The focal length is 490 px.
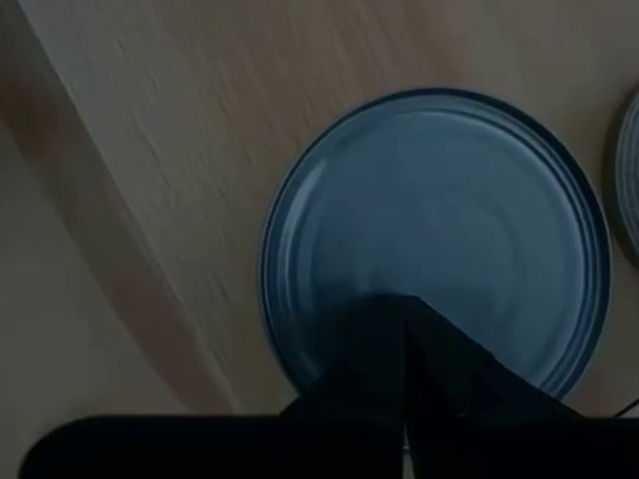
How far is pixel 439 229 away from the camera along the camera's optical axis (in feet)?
0.410

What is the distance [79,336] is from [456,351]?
245 millimetres

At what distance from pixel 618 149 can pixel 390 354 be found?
0.112 meters

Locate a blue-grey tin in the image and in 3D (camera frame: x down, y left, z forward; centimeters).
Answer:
(438, 248), at (0.2, -3.1, 12.5)

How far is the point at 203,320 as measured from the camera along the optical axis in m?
0.132

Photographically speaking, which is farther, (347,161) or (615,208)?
(615,208)

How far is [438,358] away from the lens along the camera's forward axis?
0.074 meters

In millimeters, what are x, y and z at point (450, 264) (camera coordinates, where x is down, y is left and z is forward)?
(7, -34, 125)

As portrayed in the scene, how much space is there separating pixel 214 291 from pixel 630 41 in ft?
0.487

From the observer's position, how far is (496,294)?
4.97 inches

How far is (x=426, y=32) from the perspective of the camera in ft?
0.454

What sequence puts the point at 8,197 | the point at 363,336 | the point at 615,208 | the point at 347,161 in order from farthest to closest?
the point at 8,197 → the point at 615,208 → the point at 347,161 → the point at 363,336

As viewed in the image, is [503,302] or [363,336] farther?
[503,302]

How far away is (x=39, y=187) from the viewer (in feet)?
0.868

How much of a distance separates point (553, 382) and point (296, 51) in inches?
4.50

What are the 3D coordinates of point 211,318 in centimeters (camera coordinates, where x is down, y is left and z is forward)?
(2.1, 2.9, 13.2)

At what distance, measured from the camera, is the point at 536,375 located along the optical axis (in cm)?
12.6

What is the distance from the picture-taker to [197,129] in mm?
131
